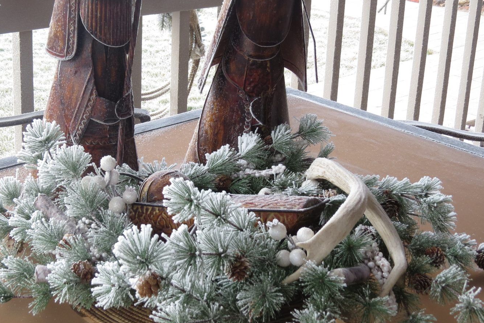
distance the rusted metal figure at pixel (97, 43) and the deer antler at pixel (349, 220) 1.8 feet
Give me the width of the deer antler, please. 0.6 feet
